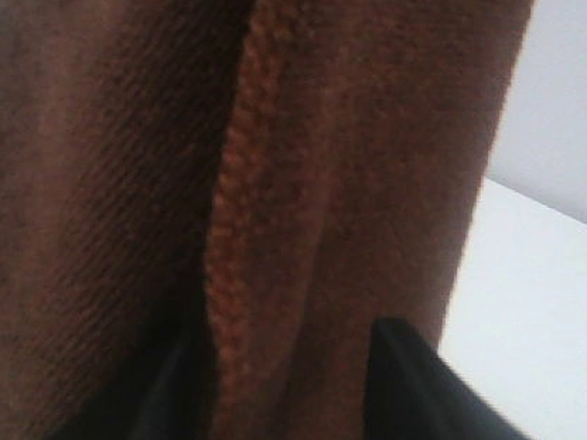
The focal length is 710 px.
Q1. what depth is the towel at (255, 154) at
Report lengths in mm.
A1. 93mm.

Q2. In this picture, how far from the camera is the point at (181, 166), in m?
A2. About 0.098m.

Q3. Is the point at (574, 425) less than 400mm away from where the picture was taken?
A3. No

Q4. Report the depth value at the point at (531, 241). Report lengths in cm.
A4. I'd say 74.7cm.

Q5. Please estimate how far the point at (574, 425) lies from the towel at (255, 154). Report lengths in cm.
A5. Somewhere around 50.7cm.

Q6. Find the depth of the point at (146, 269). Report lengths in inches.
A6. The point at (146, 269) sits about 4.1in away.

